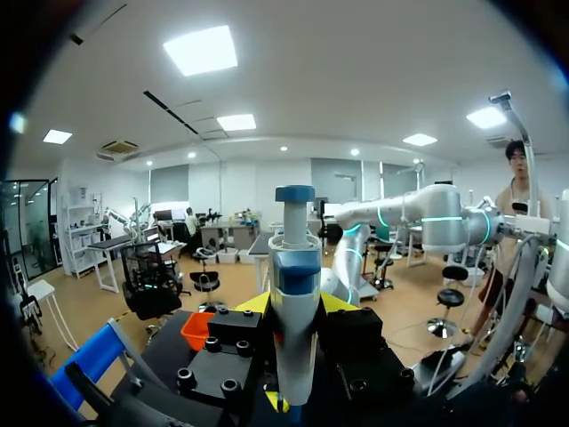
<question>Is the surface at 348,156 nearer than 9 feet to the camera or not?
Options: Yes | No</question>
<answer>No</answer>
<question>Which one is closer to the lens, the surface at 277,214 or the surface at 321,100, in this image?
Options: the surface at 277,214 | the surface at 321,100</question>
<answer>the surface at 321,100</answer>
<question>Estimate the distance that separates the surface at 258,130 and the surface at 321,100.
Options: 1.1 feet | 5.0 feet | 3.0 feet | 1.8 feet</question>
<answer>5.0 feet</answer>
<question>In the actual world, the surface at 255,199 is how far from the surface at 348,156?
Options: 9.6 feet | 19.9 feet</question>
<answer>9.6 feet</answer>
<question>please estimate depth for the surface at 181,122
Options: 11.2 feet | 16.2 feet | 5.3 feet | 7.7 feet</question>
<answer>7.7 feet</answer>
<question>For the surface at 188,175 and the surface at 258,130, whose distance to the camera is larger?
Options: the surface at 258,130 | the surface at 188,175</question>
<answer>the surface at 188,175</answer>
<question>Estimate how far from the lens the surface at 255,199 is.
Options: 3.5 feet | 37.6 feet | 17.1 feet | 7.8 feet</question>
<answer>17.1 feet</answer>
